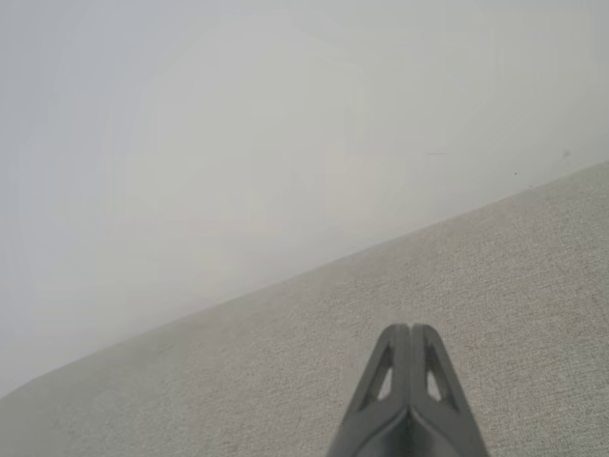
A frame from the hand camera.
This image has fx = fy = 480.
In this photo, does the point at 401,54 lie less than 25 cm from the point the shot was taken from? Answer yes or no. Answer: no
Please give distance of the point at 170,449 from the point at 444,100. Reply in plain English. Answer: The point at 170,449 and the point at 444,100 are 45.1 cm apart.
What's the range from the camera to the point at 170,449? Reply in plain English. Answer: Relative to the camera, the point at 170,449 sits at a depth of 32.8 cm.
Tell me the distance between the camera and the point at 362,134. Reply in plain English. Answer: The distance between the lens and the point at 362,134 is 59.5 cm.
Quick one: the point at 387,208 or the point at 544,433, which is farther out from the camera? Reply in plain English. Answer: Ranking the point at 544,433 and the point at 387,208 by depth, the farther comes out as the point at 387,208.
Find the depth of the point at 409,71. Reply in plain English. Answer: The point at 409,71 is at a depth of 55.0 cm.
